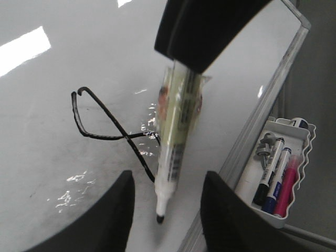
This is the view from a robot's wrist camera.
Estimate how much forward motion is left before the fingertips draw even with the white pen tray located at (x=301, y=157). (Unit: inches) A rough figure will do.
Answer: Roughly 12 inches
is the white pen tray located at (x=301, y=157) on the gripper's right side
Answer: Yes
